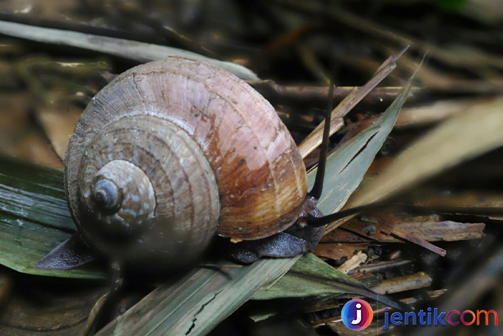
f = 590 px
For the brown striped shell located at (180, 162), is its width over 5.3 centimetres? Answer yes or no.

no

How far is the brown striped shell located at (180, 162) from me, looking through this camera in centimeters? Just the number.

8.3

